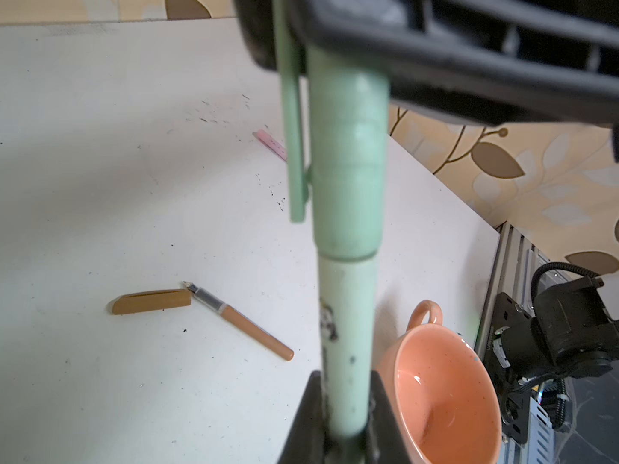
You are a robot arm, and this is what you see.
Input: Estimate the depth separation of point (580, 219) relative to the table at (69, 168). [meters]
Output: 0.177
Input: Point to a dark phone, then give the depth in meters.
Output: Not in the image
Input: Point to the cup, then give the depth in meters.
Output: (446, 412), 0.290 metres
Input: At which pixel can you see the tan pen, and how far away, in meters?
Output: (246, 324), 0.290 metres
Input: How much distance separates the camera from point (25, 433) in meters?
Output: 0.219
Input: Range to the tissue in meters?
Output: Not visible
